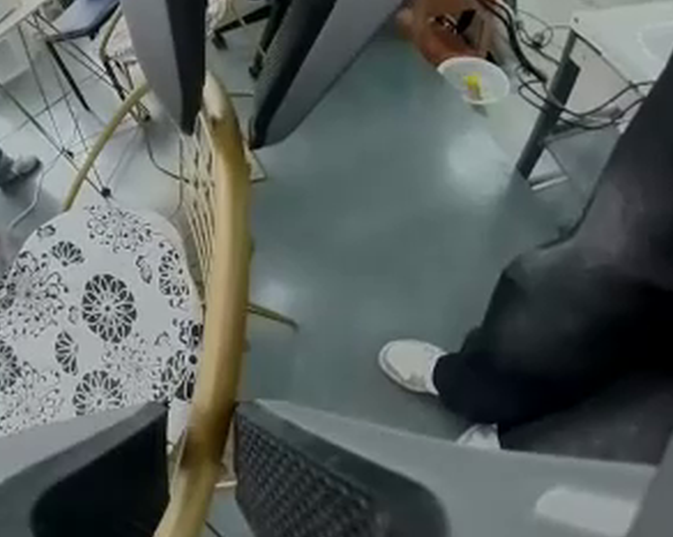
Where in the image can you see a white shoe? (416, 367)
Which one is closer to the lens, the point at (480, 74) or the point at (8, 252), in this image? The point at (8, 252)
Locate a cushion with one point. (84, 321)
